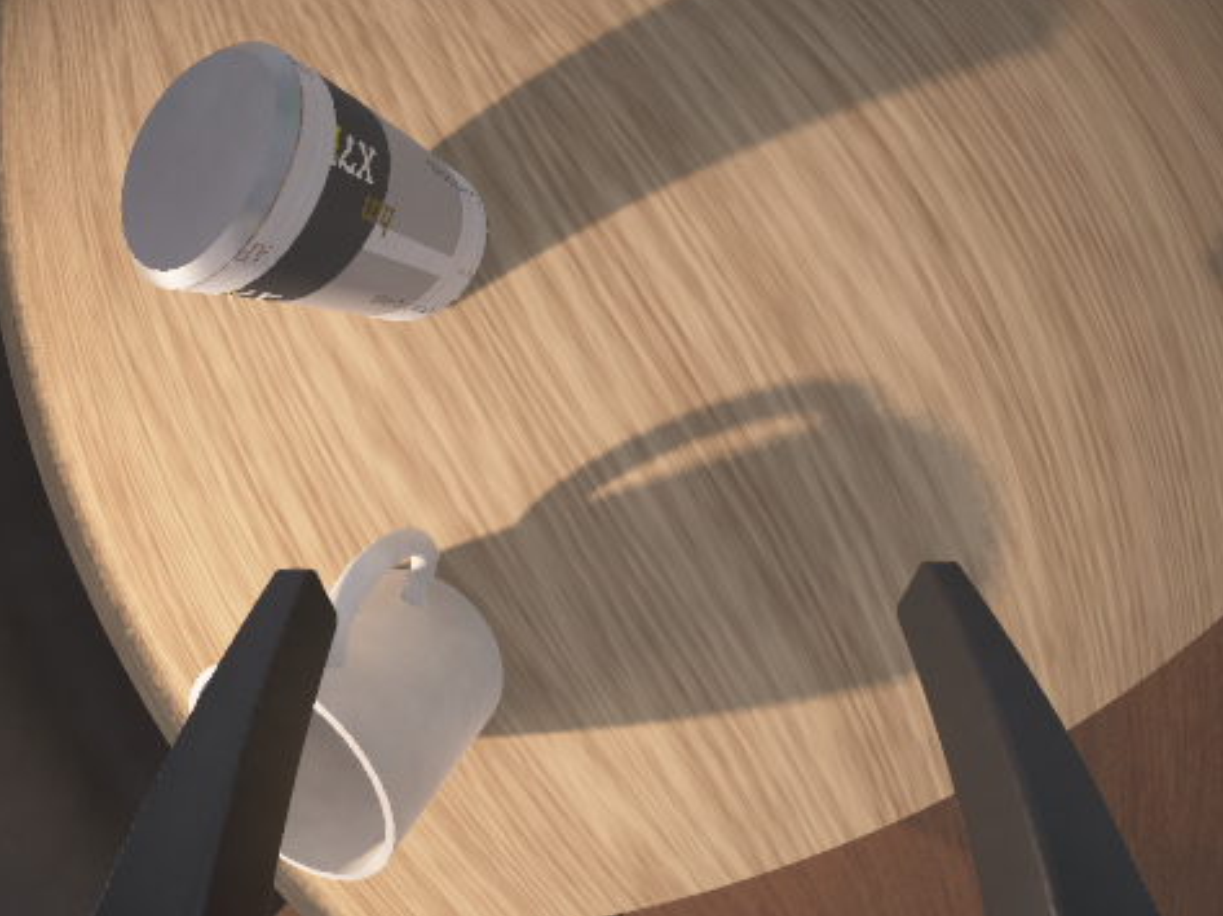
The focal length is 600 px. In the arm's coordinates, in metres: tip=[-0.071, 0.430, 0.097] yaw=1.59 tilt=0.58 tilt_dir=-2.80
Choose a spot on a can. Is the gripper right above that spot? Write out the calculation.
Can: pixel (293, 195)
Where the gripper would land: (674, 482)
Gap right in the image ≈ -0.073 m
Gap up in the image ≈ 0.080 m
Image right, in the arm's axes = (cos(yaw), sin(yaw)) = (cos(1.59), sin(1.59)) = (-0.019, 1.000)
Image up, in the arm's axes = (-sin(yaw), cos(yaw)) = (-1.000, -0.019)
Move = gap right * image right + gap up * image up = -0.073 * (-0.019, 1.000) + 0.080 * (-1.000, -0.019) = (-0.079, -0.075) m
Target = tip + move = (-0.071, 0.430) + (-0.079, -0.075) = (-0.150, 0.355) m
Length of the move = sqrt((-0.079)^2 + (-0.075)^2) = 0.109 m
Lined up (within 0.02 m)? 0.109 >= 0.02, so no
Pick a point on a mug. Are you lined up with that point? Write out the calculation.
Mug: pixel (386, 707)
Where the gripper would land: (674, 482)
Gap right in the image ≈ -0.078 m
Gap up in the image ≈ -0.059 m
Image right, in the arm's axes = (cos(yaw), sin(yaw)) = (cos(1.59), sin(1.59)) = (-0.019, 1.000)
Image up, in the arm's axes = (-sin(yaw), cos(yaw)) = (-1.000, -0.019)
Move = gap right * image right + gap up * image up = -0.078 * (-0.019, 1.000) + (-0.059) * (-1.000, -0.019) = (0.060, -0.077) m
Target = tip + move = (-0.071, 0.430) + (0.060, -0.077) = (-0.011, 0.353) m
Length of the move = sqrt(0.060^2 + (-0.077)^2) = 0.098 m
Lined up (within 0.02 m)? 0.098 >= 0.02, so no
